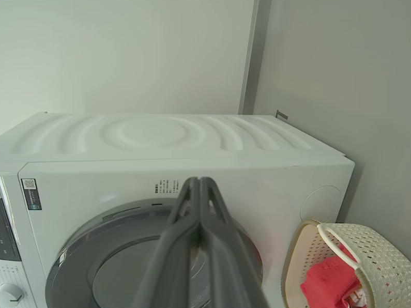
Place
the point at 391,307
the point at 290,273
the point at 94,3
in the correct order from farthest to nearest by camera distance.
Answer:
the point at 94,3 > the point at 290,273 > the point at 391,307

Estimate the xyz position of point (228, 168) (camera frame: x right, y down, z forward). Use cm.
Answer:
(3.6, 2.4, 42.0)

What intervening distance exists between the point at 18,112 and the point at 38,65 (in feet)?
0.563

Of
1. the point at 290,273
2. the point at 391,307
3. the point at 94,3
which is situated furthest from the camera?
the point at 94,3

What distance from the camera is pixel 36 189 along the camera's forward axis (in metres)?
0.370

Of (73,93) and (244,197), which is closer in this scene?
(244,197)

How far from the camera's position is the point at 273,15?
81.0 centimetres

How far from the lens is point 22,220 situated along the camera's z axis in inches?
14.95

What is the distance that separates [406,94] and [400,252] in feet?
0.778

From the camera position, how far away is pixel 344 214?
53.6cm

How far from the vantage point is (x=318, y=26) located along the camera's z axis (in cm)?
58.8

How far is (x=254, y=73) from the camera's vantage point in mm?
1006

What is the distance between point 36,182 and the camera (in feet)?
1.206

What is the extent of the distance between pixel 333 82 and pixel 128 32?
635 mm

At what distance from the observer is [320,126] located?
625 mm

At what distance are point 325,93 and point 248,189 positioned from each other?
12.69 inches

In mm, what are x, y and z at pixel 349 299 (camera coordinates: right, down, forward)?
(255, 257, 433)

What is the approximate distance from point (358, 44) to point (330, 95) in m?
0.128

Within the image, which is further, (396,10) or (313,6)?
(313,6)

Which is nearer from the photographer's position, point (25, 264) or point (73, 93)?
point (25, 264)

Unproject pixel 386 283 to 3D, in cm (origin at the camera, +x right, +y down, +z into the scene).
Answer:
(25.1, 17.9, 34.2)

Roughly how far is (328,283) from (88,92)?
2.871ft

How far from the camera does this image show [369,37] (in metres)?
0.449
